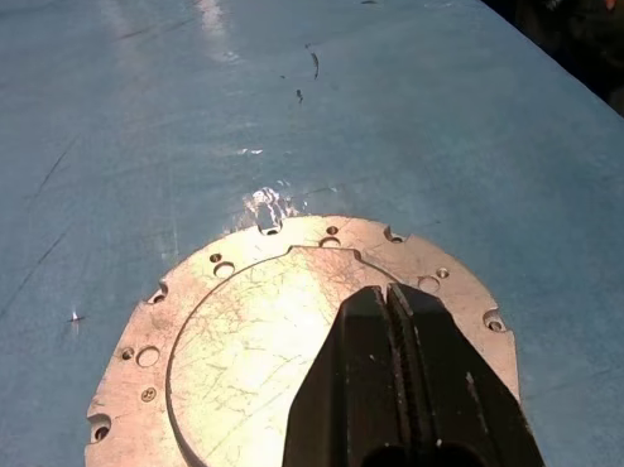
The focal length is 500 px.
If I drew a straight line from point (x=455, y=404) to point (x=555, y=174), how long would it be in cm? 15.8 centimetres
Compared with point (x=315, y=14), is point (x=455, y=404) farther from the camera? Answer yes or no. No
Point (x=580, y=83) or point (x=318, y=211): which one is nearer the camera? Point (x=318, y=211)
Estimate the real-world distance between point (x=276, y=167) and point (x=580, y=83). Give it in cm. 15.4 centimetres
